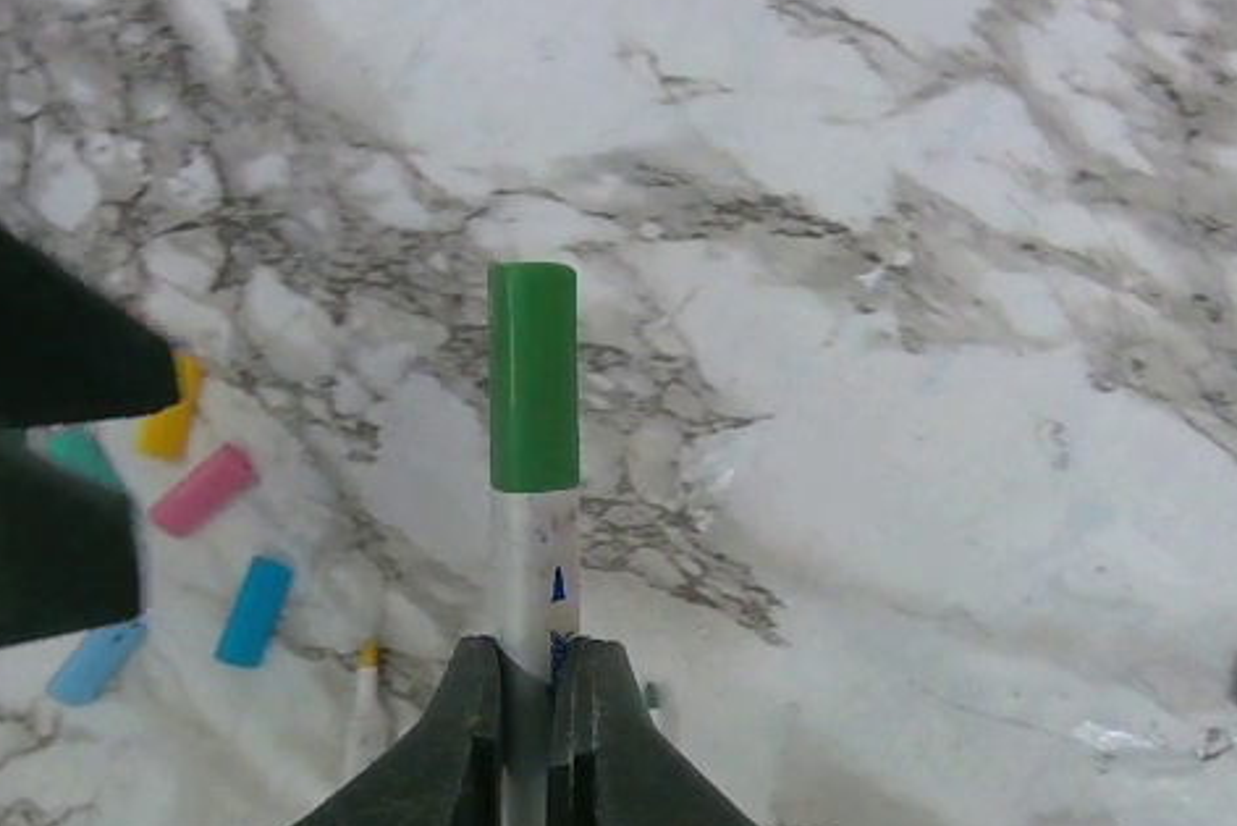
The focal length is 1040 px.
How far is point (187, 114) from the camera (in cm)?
31.4
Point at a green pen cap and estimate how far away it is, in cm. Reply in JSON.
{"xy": [530, 295], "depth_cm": 13.6}
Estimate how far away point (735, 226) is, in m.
0.27
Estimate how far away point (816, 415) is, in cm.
26.5
